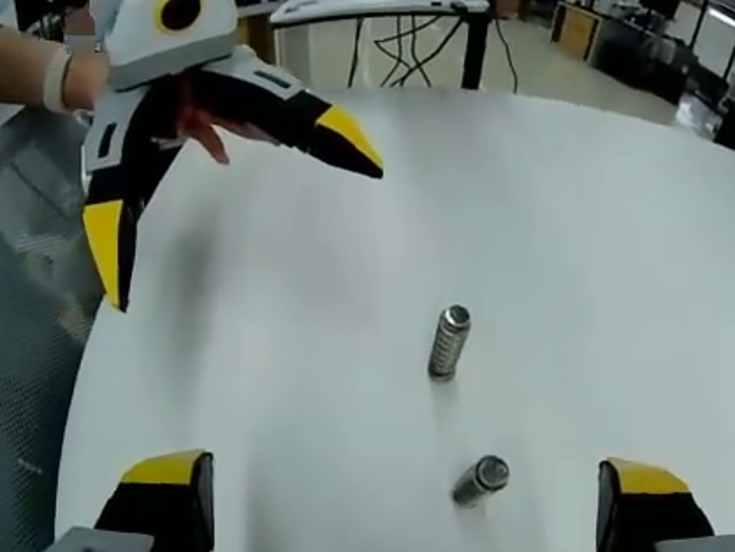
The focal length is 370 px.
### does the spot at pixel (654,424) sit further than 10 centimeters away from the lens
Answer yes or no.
yes

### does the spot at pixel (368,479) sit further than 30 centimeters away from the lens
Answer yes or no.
no

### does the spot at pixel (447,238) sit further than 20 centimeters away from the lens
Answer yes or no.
yes

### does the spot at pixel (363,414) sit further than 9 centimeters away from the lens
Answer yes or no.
yes

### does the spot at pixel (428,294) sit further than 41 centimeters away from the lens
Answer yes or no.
no

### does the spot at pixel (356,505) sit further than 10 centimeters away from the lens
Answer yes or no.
yes

